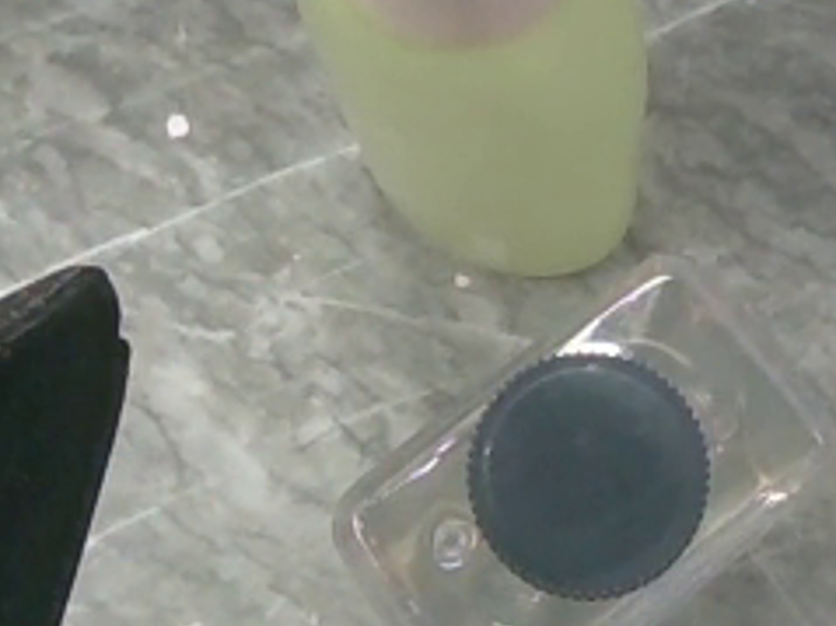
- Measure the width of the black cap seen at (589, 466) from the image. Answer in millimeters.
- 34 millimeters
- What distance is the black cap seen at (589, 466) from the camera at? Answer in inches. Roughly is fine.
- 8 inches
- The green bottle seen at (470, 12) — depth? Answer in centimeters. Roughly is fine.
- 25 centimeters
